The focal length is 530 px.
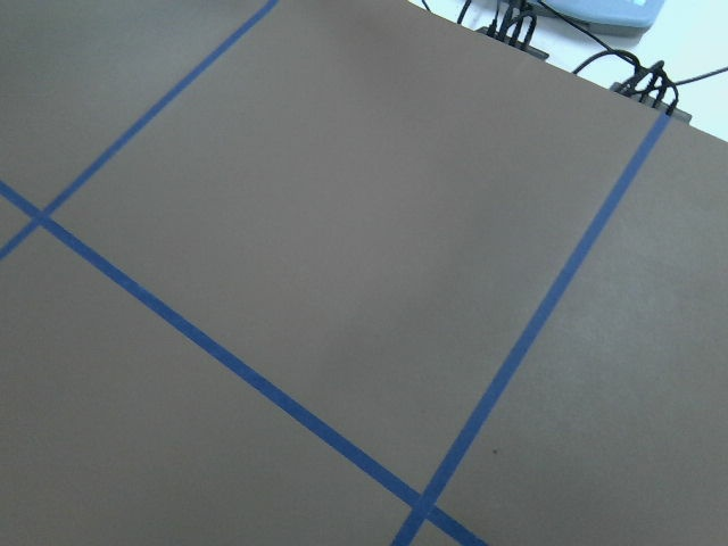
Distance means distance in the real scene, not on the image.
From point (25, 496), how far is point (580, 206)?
1.534 feet

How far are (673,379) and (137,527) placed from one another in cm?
38.2

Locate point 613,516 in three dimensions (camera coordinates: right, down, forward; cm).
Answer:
(15.9, 15.8, 33.6)

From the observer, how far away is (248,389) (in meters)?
0.38

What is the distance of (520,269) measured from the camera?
0.42 meters

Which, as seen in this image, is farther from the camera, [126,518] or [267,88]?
[267,88]

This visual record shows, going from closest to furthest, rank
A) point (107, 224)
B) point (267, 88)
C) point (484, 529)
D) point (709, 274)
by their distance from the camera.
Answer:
point (484, 529) → point (709, 274) → point (107, 224) → point (267, 88)

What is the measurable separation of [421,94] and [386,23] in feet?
0.34

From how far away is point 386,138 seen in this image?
1.569ft

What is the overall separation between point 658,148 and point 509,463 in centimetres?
30.6

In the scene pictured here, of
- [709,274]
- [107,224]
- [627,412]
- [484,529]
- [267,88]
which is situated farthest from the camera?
[267,88]

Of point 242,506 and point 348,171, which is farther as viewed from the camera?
point 348,171

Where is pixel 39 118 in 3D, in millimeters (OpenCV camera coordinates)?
(-315, -147, 506)

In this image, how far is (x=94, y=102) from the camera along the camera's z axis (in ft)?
1.68

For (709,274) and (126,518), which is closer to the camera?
(126,518)

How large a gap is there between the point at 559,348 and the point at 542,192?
137 millimetres

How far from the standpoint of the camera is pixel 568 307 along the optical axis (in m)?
0.40

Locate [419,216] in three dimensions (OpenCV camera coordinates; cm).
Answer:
(4.5, -4.6, 44.1)

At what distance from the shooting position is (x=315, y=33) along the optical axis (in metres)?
0.54

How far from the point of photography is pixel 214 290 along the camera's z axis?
419 mm

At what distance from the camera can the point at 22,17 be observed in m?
0.57

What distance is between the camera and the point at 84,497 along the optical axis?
0.35 m

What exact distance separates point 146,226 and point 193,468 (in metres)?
0.20
